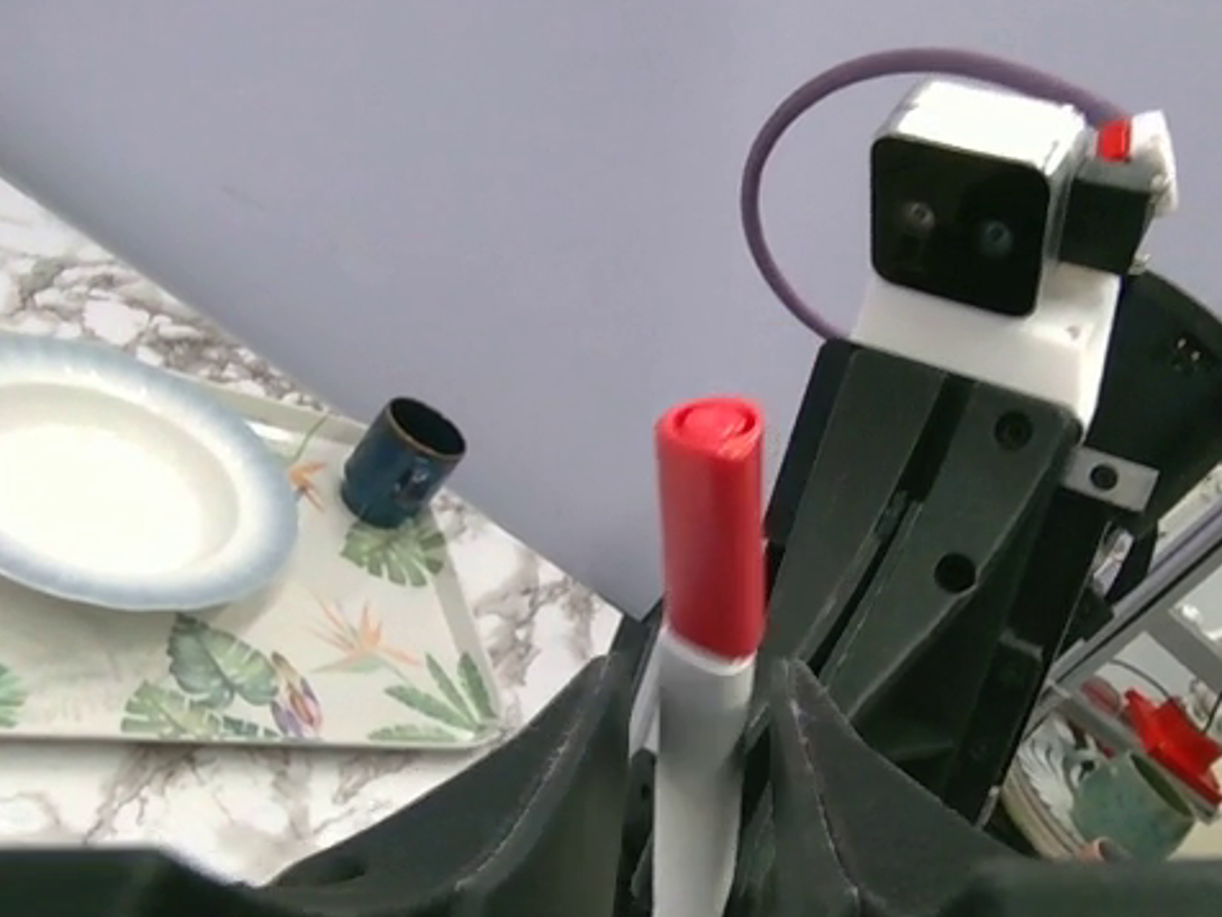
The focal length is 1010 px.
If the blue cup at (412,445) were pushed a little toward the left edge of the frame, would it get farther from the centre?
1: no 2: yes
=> 2
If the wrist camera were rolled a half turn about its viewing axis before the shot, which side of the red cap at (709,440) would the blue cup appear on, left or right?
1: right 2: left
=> 1
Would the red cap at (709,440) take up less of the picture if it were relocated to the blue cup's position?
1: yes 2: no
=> 1
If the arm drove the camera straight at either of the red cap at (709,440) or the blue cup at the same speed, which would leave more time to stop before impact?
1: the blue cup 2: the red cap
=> 1
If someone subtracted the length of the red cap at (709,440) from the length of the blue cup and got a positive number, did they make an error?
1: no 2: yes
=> 1
